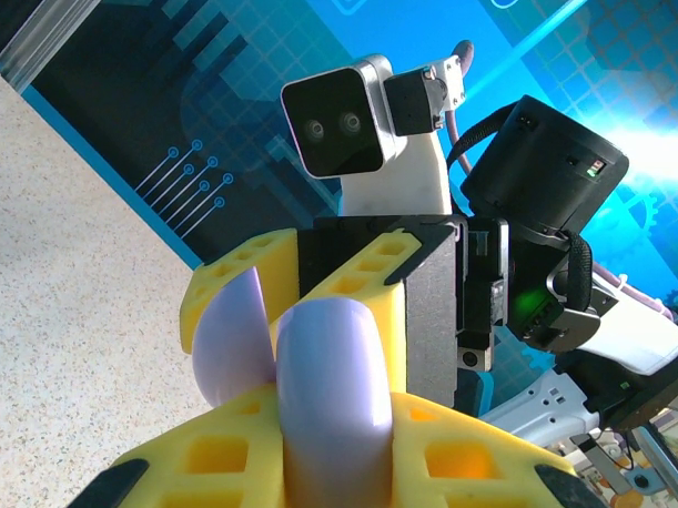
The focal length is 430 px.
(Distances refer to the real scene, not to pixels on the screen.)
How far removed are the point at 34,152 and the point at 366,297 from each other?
631 millimetres

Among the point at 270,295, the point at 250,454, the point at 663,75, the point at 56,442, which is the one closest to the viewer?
the point at 250,454

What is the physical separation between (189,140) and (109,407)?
0.453m

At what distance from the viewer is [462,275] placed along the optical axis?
15.9cm

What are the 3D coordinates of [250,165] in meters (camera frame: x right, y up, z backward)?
(-0.147, 0.146, -0.713)

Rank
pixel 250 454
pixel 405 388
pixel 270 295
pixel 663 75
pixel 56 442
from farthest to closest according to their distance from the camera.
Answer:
pixel 663 75 > pixel 56 442 > pixel 270 295 > pixel 405 388 > pixel 250 454

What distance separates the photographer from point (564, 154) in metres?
0.201

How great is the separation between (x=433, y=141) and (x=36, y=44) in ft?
2.456

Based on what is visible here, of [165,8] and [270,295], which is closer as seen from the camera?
[270,295]

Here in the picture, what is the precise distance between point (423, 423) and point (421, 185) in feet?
0.386

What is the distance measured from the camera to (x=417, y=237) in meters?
0.140

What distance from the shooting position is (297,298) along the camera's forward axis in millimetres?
178

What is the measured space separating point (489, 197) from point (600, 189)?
2.22 inches

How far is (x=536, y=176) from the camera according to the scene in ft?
0.684

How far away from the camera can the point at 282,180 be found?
71.7cm

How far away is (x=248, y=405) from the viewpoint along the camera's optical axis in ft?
0.260

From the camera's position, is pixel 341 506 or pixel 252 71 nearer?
pixel 341 506

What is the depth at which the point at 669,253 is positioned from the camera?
71.5 centimetres

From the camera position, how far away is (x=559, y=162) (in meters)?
0.203

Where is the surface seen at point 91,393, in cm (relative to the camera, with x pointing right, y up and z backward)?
(-22.9, -12.9, -39.2)

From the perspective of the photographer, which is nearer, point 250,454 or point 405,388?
point 250,454

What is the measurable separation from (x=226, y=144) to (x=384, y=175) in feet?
1.905

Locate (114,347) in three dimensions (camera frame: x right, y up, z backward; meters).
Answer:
(-0.237, -0.099, -0.450)
